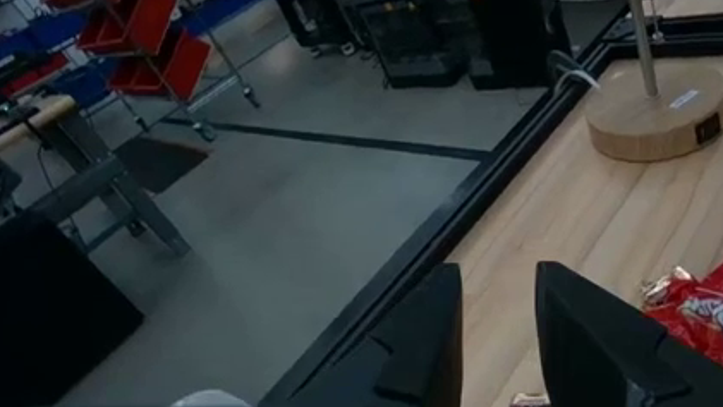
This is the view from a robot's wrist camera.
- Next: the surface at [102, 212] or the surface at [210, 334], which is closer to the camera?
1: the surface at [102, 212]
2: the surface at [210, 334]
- 2: the surface at [210, 334]
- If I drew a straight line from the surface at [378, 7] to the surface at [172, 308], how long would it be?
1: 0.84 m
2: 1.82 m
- 2: 1.82 m
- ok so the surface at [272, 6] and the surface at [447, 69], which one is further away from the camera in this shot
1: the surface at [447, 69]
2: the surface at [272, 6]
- 2: the surface at [272, 6]
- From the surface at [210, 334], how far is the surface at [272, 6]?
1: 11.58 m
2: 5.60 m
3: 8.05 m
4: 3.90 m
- 4: 3.90 m
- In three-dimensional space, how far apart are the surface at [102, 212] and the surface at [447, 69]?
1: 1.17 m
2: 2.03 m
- 2: 2.03 m
